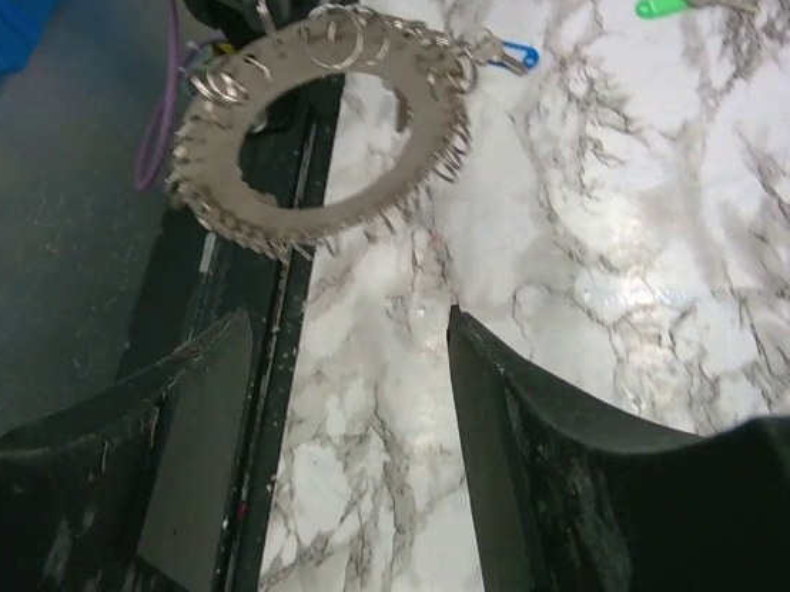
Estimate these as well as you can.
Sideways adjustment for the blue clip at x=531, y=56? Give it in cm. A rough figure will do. Right 13 cm.
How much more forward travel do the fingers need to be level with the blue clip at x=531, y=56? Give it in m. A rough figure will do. Approximately 0.31 m.
